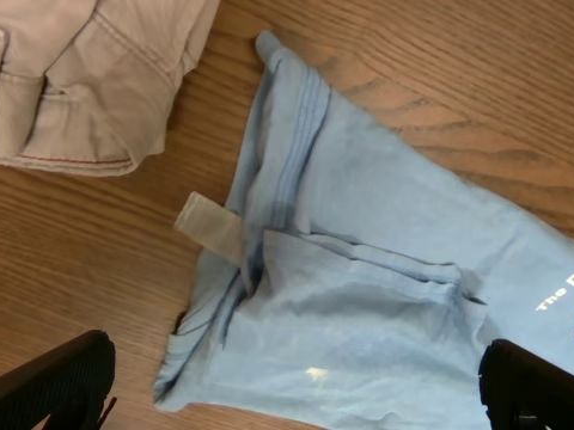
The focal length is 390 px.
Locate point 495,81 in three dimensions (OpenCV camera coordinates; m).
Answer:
(0.129, -0.082, 0.234)

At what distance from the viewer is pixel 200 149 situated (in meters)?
0.23

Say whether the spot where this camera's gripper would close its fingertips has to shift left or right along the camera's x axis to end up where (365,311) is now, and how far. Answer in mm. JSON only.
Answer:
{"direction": "right", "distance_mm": 46}

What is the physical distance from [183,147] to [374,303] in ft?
0.49

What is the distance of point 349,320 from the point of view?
0.24m

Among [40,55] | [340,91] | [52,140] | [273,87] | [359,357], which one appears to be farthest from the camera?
[359,357]

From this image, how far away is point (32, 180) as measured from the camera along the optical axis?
0.771 ft

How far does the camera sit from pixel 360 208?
233mm

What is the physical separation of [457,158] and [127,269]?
22.2cm

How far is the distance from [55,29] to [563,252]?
300 millimetres

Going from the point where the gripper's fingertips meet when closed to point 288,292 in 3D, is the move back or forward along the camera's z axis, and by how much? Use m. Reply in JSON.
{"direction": "forward", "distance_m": 0.143}

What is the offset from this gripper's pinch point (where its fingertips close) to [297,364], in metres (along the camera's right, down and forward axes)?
(0.005, 0.066, 0.162)

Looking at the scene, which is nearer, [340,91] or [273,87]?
[273,87]

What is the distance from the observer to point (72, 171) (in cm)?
19.1

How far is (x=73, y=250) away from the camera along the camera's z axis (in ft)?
0.81

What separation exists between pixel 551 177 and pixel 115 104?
0.867 ft

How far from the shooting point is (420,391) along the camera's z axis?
271 millimetres

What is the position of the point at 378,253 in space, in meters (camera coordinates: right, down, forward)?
(0.057, 0.024, 0.241)

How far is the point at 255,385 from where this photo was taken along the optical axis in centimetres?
26.6

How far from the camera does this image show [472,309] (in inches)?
9.88

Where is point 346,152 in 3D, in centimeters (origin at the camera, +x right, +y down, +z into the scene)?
(3.4, -3.6, 22.4)

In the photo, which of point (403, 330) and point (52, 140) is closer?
point (52, 140)

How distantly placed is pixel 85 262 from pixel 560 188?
313mm

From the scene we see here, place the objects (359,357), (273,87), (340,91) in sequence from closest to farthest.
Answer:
(273,87) < (340,91) < (359,357)

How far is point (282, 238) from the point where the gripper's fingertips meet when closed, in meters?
0.14

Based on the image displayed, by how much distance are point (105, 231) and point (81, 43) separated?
114 mm
